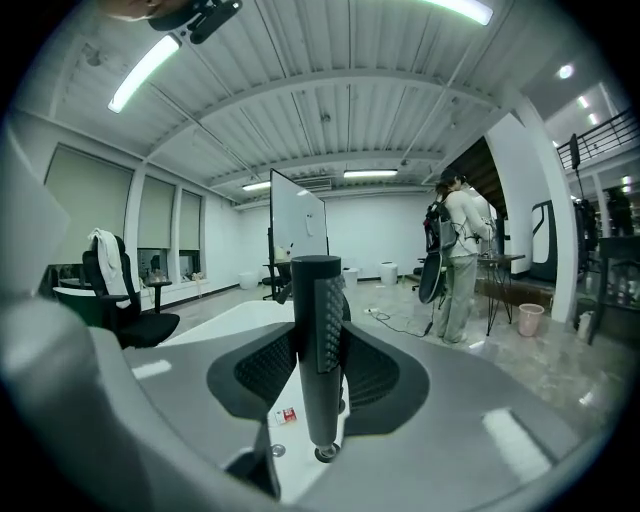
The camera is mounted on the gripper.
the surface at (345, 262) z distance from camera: 4.04 m
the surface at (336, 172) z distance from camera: 3.42 m
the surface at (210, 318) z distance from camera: 1.95 m
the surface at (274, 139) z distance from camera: 2.19 m
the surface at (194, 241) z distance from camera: 3.05 m
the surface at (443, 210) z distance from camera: 1.05 m
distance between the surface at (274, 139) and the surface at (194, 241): 2.96 m
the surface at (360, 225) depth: 4.11 m
